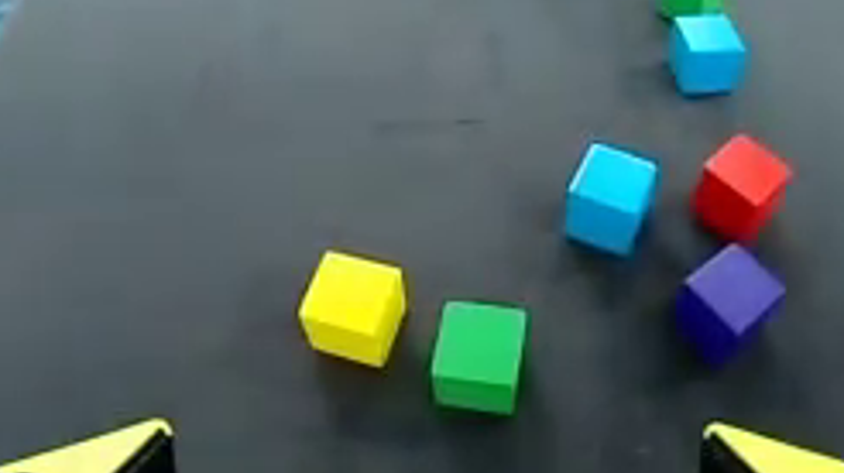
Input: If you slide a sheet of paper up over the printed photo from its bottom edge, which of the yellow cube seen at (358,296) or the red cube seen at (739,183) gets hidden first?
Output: the yellow cube
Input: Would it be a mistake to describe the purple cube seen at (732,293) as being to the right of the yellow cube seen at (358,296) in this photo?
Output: no
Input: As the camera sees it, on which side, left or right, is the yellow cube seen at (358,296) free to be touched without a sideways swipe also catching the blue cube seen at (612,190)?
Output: left
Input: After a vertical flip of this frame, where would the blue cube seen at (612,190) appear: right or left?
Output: right
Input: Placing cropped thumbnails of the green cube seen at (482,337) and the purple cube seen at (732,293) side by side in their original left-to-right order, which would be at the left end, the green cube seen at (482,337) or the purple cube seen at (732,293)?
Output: the green cube
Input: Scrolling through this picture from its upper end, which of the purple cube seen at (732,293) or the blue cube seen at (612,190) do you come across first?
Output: the blue cube
